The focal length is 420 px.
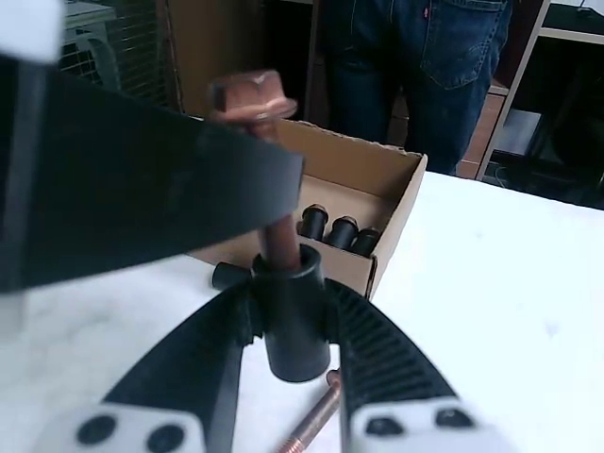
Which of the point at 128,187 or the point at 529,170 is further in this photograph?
the point at 529,170

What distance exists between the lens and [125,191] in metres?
0.061

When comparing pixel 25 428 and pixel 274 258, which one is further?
pixel 25 428

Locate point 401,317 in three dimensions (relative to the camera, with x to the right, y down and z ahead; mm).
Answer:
(61, 60, 284)

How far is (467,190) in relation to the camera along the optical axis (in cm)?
42.6

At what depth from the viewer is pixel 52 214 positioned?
0.053m

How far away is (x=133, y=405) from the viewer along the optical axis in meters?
0.082

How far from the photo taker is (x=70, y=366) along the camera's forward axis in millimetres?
233

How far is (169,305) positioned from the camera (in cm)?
27.5

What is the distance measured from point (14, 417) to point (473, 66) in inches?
29.57

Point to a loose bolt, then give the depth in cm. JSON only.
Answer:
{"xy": [312, 420], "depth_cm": 21.7}

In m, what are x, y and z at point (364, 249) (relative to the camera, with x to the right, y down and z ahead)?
(0.043, 0.018, 0.329)

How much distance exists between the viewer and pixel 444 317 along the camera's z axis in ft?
0.937

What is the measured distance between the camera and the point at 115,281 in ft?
0.939

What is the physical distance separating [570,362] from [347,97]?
2.321 feet

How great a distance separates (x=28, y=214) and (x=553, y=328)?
31.4cm

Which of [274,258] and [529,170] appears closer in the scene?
[274,258]

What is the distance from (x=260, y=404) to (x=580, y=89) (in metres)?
1.765
